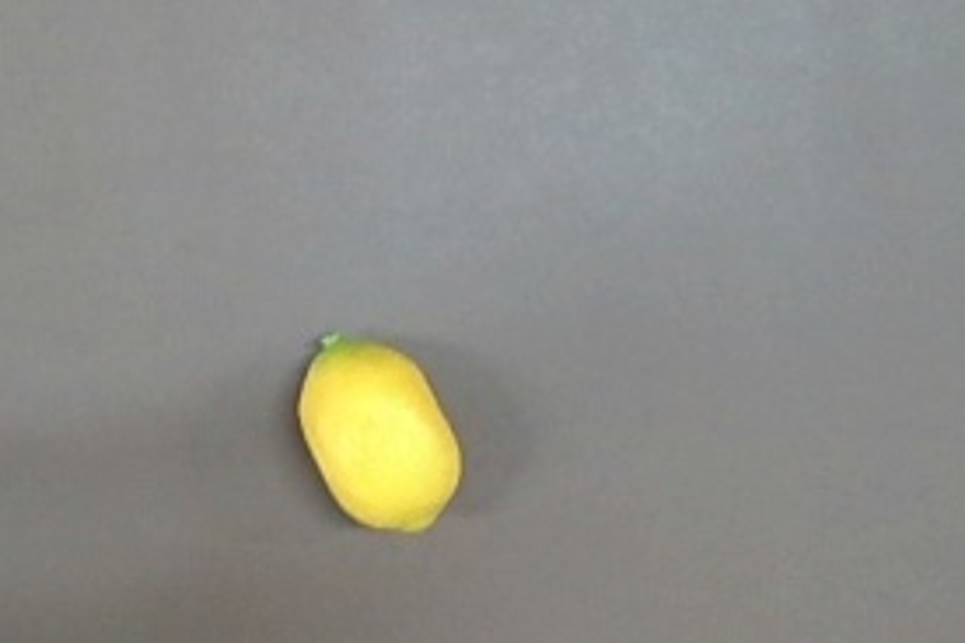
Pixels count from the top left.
**Need the lemon's length. In centimeters, please. Answer in a sentence.**
End to end, the lemon spans about 9.3 centimetres.

**How far off is the lemon from whoever took this picture in centimeters? Answer in a sentence.**
The estimated depth of the lemon from the camera is 56.5 centimetres.

**i wonder if the lemon is wider than 3 centimetres
Yes or no?**
yes

